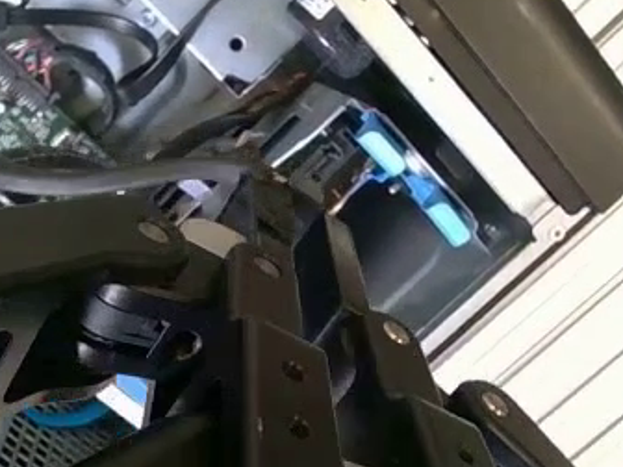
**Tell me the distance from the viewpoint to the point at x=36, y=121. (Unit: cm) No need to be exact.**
32 cm, roughly.

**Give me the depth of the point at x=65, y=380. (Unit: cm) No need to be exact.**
11 cm.

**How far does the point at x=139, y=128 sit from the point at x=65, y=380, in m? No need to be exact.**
roughly 0.25 m

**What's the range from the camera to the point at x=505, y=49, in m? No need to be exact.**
I'd say 0.20 m.

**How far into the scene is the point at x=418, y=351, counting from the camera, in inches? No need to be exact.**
It's 5 in away.

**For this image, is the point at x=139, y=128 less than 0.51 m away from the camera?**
Yes.

